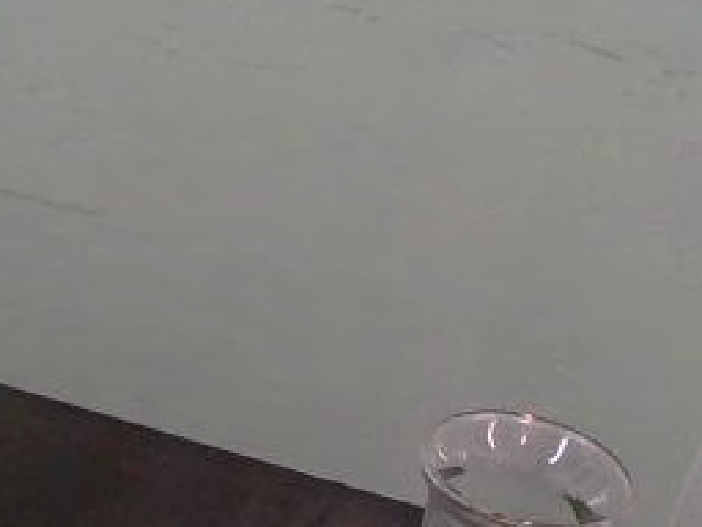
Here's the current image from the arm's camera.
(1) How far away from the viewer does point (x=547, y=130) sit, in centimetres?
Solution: 66.0 cm.
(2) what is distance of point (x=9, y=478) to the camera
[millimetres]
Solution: 422 mm.
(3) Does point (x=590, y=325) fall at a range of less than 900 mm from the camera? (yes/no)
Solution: Yes.
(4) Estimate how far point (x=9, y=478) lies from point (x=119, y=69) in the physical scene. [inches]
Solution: 14.2 in.
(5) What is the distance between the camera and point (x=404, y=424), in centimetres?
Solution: 76.6 cm.
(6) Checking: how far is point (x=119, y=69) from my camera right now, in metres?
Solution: 0.714 m.
